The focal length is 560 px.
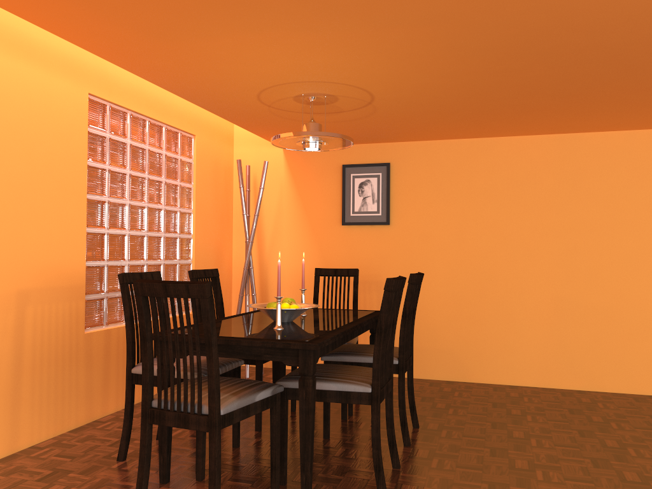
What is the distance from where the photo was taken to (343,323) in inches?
101

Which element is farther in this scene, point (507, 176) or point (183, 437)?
point (507, 176)

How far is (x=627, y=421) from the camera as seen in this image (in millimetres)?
3049

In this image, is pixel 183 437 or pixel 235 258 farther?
pixel 235 258

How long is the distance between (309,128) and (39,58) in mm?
1309

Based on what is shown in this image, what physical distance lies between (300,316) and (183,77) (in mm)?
1278

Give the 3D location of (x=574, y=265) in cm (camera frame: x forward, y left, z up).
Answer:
(377, -166, -14)

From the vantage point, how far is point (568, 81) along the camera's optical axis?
2.67m

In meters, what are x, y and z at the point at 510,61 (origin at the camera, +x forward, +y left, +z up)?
(2.40, -0.79, 0.78)

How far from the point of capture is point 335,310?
10.3 ft

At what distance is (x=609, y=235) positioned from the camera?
371cm

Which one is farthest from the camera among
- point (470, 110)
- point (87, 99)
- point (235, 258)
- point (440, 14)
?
point (235, 258)

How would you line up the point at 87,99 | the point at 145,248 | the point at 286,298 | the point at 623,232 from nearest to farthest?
the point at 286,298, the point at 87,99, the point at 145,248, the point at 623,232

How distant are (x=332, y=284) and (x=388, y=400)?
4.24ft

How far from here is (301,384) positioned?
1999 mm

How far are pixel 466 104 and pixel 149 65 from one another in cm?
166

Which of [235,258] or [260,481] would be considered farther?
[235,258]

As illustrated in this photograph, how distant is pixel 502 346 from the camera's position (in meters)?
3.89

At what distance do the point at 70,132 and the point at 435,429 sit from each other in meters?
2.37

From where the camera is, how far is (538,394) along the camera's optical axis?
11.9 feet

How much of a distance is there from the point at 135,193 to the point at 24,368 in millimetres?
1191

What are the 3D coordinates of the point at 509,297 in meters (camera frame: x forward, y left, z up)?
(3.89, -1.26, -0.37)

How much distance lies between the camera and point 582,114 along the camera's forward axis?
3.30 metres
